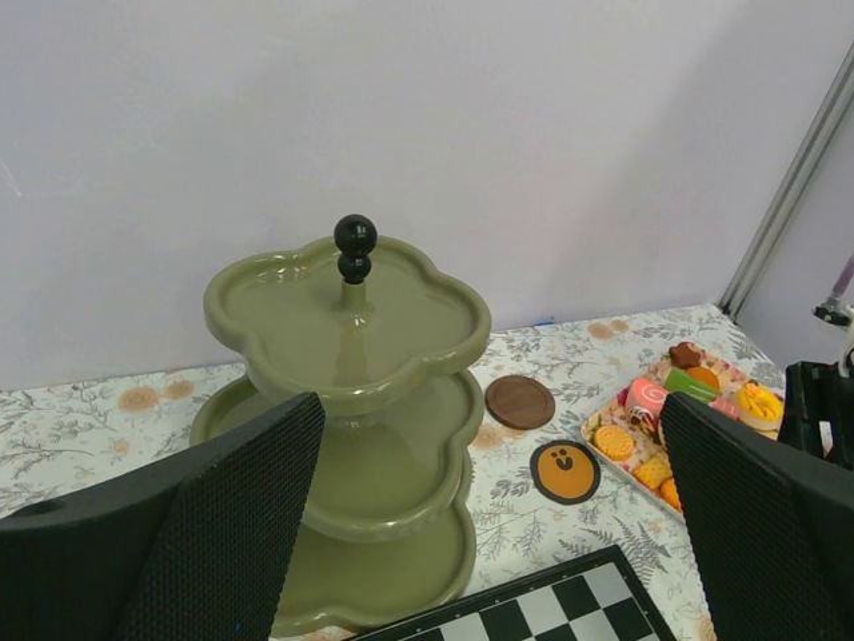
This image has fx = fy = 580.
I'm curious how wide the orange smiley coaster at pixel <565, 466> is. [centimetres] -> 8 centimetres.
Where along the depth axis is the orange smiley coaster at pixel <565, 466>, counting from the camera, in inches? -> 26 inches.
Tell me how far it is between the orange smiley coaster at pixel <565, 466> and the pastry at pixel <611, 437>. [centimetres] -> 7 centimetres.
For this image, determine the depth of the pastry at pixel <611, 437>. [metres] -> 0.69 metres.
